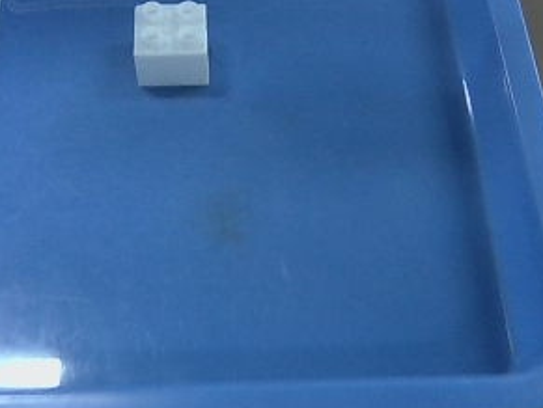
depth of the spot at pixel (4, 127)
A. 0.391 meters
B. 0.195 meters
A.
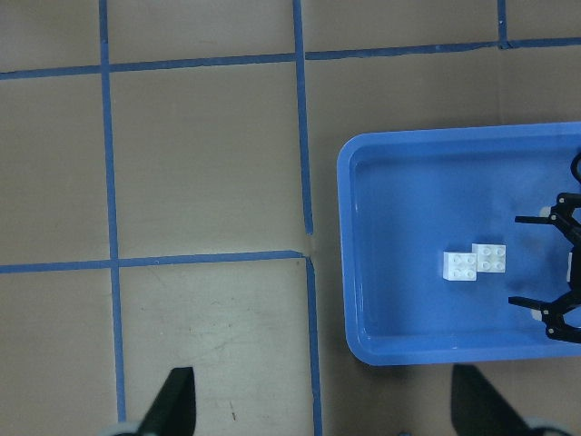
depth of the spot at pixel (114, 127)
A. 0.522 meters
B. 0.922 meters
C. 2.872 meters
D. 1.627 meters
A.
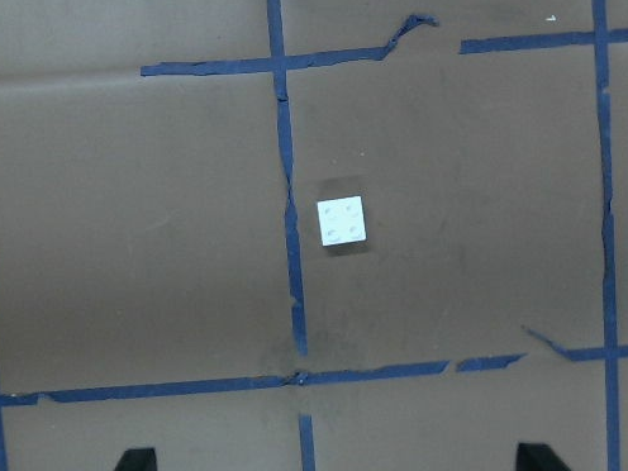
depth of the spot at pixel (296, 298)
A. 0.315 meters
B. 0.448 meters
B.
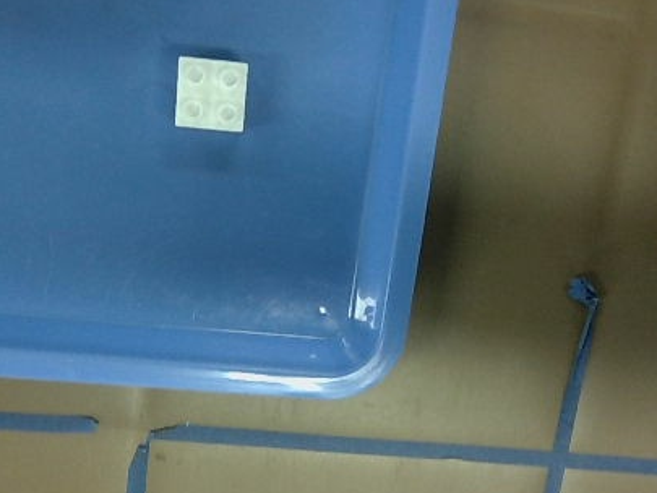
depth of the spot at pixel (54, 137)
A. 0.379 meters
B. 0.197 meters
A.
